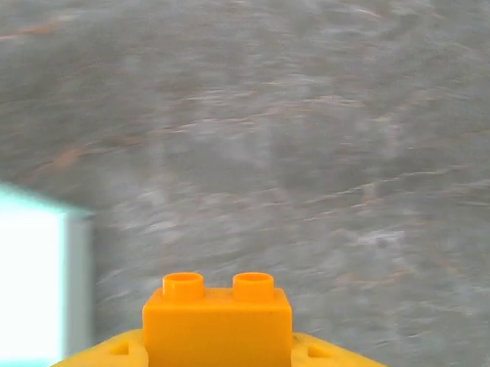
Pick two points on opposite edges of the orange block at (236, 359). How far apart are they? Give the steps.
True size ≈ 2.9 cm
Opposite edges: (149, 359), (289, 359)
Size in pixels = 289 − 149 = 140 px
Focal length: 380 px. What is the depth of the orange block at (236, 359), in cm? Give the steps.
Distance = focal length × true size ÷ size in pixels = 380 × 2.9 ÷ 140 = 7.9 cm
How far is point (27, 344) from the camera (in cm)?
23.5
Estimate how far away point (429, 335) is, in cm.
21.7
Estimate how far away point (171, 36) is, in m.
0.26
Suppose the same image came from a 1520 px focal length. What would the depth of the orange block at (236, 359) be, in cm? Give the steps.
Distance = focal length × true size ÷ size in pixels = 1520 × 2.9 ÷ 140 = 31.5 cm
